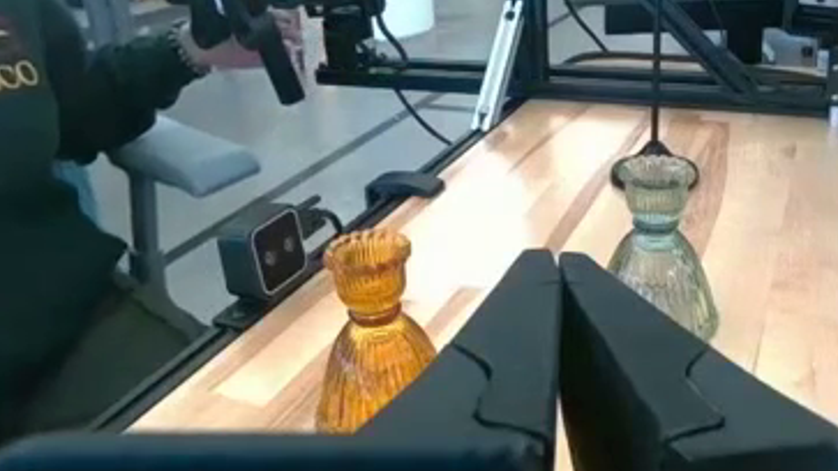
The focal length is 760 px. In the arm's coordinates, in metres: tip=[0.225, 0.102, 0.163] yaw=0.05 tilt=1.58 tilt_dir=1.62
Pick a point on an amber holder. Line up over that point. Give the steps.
Amber holder: pixel (375, 340)
Going straight down, the gripper lands: below the picture
Offset right in the picture ≈ -0.069 m
Offset up in the picture ≈ 0.188 m
Picture right, in the arm's axes = (cos(yaw), sin(yaw)) = (cos(0.05), sin(0.05)) = (0.999, 0.050)
Picture up, in the arm's axes = (-sin(yaw), cos(yaw)) = (-0.050, 0.999)
Move = offset right · picture right + offset up · picture up = -0.069 · (0.999, 0.050) + 0.188 · (-0.050, 0.999) = (-0.078, 0.184) m
Goal = tip + move = (0.225, 0.102) + (-0.078, 0.184) = (0.147, 0.286) m
Distance to move = √((-0.078)² + 0.184²) = 0.200 m
Lined up before the move (within 0.02 m)? 0.200 ≥ 0.02, so no
